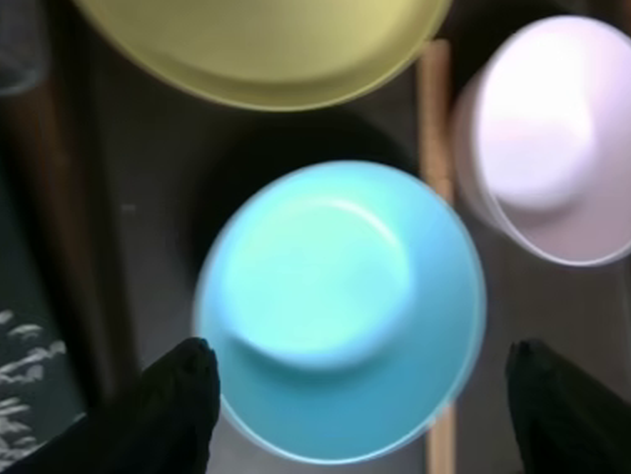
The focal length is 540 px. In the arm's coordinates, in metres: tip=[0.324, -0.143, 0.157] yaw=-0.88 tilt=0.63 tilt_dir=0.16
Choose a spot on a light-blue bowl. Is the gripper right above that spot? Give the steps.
Light-blue bowl: at (339, 316)
Spot straight below the gripper: (234, 273)
Error right in the image ≈ 0.050 m
Error up in the image ≈ -0.022 m
Image right, in the arm's axes = (cos(yaw), sin(yaw)) = (cos(-0.88), sin(-0.88)) = (0.637, -0.771)
Image up, in the arm's axes = (-sin(yaw), cos(yaw)) = (0.771, 0.637)
Move = error right × image right + error up × image up = 0.050 × (0.637, -0.771) + (-0.022) × (0.771, 0.637) = (0.015, -0.053) m
New position = tip + move = (0.324, -0.143) + (0.015, -0.053) = (0.339, -0.196) m
Length of the move = √(0.015² + (-0.053)²) = 0.055 m
Lined up (within 0.02 m)? 0.055 ≥ 0.02, so no
